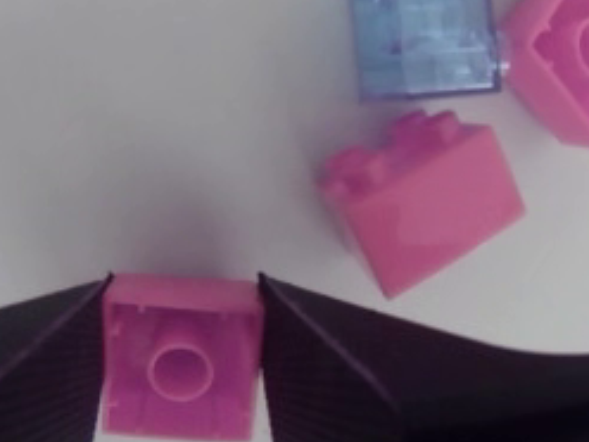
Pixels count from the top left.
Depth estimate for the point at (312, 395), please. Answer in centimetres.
That's 7.3 centimetres.

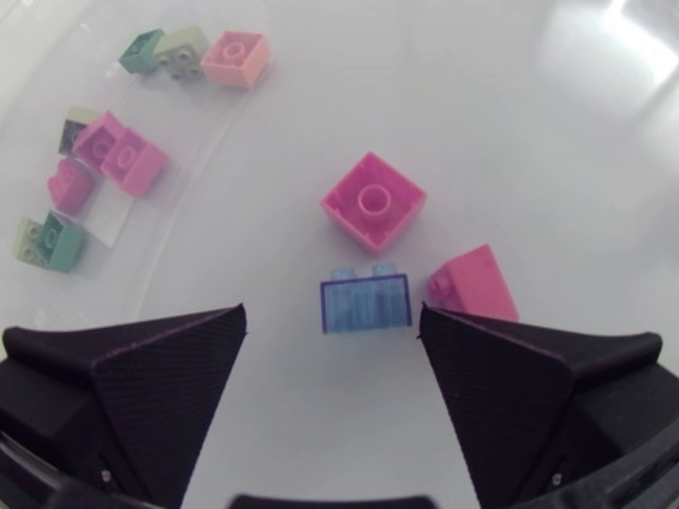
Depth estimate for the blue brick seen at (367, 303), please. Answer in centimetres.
That's 11.3 centimetres.

